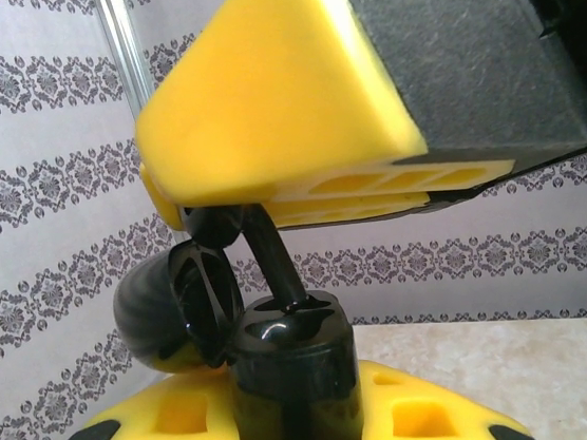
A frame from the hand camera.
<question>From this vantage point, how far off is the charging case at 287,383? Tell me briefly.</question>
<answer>It's roughly 2.2 in from the lens.</answer>
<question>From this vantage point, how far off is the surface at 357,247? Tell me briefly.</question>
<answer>Roughly 27.9 in.</answer>
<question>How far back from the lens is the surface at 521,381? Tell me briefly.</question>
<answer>Roughly 18.7 in.</answer>
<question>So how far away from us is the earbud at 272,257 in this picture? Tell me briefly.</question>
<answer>2.8 in from the camera.</answer>
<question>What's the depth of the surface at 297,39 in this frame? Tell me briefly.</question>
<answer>Depth: 2.1 in.</answer>
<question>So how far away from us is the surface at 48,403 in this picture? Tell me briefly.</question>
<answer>Close to 20.7 in.</answer>
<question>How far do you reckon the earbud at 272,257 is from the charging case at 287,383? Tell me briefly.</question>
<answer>Close to 0.9 in.</answer>
